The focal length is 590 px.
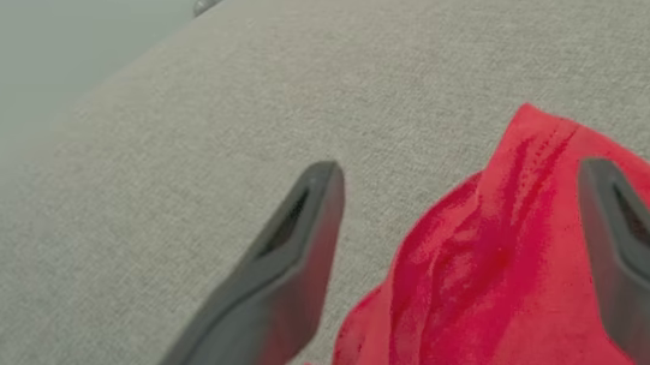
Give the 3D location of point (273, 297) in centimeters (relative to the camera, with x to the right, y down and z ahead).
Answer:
(-0.7, 1.5, 8.4)

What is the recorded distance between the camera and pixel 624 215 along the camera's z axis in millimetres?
88

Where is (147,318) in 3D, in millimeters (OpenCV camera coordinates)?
(-71, 55, 266)

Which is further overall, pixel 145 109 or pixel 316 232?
pixel 145 109

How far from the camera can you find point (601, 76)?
0.242m

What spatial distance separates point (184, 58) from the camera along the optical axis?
0.467 metres

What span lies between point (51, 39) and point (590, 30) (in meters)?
0.766

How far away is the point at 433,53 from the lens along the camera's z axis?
0.312m

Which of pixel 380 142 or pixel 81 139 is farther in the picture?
pixel 81 139

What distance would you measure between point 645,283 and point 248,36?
40.2cm

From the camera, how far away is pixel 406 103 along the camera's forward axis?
288 millimetres

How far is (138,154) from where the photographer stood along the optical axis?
0.372 metres

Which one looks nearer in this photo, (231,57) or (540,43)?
(540,43)

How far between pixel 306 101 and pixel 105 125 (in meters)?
0.171

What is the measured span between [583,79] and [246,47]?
0.255m

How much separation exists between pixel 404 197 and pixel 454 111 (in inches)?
2.11

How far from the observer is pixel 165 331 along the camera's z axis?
0.255 m

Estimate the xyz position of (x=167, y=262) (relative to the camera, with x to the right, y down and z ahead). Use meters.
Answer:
(-0.068, 0.035, 0.285)

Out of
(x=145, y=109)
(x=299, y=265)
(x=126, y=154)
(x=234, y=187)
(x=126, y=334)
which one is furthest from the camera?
(x=145, y=109)

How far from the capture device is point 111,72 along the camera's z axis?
90.8 cm

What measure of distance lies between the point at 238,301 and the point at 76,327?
23.0cm

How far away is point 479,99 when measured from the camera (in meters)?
0.266

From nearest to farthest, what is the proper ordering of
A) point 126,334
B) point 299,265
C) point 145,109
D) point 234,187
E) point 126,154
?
point 299,265, point 126,334, point 234,187, point 126,154, point 145,109
